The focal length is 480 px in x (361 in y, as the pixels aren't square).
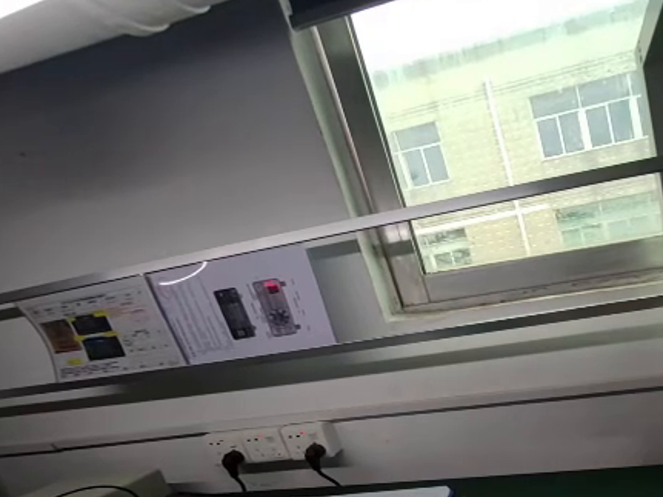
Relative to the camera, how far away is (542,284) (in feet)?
2.51

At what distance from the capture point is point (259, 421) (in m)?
0.91

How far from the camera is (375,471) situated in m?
0.81

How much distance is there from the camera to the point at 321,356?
82.2 cm

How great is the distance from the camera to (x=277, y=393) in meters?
0.90

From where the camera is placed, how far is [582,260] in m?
0.78

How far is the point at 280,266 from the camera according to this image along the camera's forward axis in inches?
32.15

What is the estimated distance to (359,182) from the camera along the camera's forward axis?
0.90 metres

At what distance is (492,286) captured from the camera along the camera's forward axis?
81.3 cm
